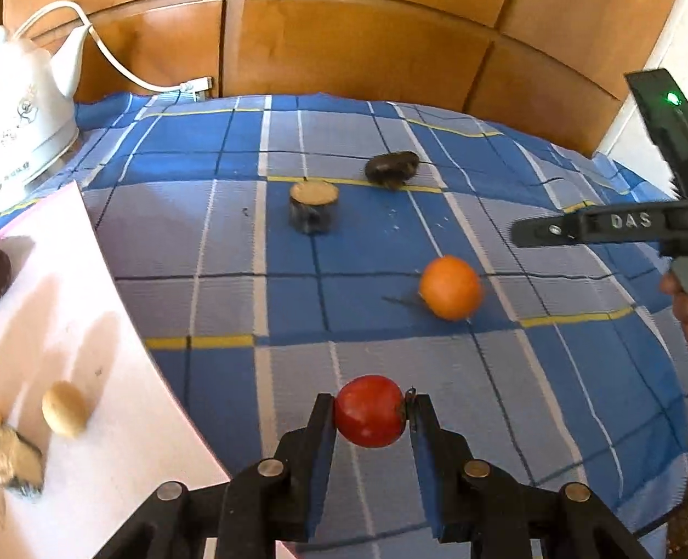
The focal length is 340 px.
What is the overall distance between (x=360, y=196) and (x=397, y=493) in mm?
227

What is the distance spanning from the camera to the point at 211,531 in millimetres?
58

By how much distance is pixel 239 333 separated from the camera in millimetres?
178

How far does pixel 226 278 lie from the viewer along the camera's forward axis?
7.93 inches

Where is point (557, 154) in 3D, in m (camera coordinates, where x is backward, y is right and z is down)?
(-0.498, 0.381, -0.242)

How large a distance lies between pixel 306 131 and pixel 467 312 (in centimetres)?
26.5

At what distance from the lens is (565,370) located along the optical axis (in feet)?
0.644

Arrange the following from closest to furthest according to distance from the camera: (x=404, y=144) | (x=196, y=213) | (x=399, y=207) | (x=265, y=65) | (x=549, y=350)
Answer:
(x=549, y=350), (x=196, y=213), (x=399, y=207), (x=404, y=144), (x=265, y=65)

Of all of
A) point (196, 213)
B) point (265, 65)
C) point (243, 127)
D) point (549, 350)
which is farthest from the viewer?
point (265, 65)

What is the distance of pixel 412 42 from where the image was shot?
0.399 metres

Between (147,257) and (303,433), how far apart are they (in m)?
0.176

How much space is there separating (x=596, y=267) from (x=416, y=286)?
0.234 m

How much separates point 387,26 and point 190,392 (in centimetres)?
49.0

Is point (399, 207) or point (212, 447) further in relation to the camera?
point (399, 207)

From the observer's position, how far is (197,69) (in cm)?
37.3

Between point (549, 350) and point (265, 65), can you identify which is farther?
point (265, 65)

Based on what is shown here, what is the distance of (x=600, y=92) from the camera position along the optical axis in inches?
18.31

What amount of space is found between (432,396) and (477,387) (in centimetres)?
3.1

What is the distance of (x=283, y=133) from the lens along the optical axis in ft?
1.097

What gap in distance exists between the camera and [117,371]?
0.475ft

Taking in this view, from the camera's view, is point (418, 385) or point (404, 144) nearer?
point (418, 385)

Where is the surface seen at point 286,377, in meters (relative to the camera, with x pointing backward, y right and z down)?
(-0.166, -0.030, 0.050)

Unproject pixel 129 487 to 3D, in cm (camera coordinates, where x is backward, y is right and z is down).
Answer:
(-11.0, -10.2, 9.1)
